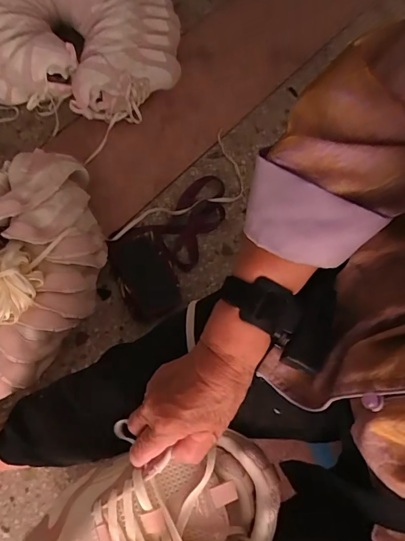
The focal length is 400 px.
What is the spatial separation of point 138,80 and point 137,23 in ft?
0.456

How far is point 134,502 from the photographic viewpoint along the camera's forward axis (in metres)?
0.328

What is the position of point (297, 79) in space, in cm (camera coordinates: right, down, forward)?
(22.6, -46.1, 100.9)

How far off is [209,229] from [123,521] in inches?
23.95

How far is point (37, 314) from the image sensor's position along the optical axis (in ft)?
1.999

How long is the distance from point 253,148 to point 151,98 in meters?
0.268

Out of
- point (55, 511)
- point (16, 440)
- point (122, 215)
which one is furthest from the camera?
point (122, 215)

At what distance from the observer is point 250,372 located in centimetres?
31.4

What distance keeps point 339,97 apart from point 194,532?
343 mm

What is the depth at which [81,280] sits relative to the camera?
661mm

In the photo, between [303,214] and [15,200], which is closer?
[303,214]

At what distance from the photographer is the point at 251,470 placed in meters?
0.348

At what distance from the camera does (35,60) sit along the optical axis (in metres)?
0.821

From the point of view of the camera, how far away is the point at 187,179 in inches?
36.42

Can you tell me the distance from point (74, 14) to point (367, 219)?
3.323ft

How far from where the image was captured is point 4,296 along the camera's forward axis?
58.7 centimetres

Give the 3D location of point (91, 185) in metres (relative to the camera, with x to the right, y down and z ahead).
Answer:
(-0.234, -0.176, 0.828)

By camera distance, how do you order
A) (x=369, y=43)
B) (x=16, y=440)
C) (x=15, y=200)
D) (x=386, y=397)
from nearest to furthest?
(x=386, y=397) < (x=369, y=43) < (x=16, y=440) < (x=15, y=200)

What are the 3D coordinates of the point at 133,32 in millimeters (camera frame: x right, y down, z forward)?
(-157, -530, 905)

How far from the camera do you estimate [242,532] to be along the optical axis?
362mm

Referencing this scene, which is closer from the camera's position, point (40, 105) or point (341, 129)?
point (341, 129)

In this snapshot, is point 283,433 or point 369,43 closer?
point 369,43

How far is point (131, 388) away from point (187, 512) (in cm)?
13.2
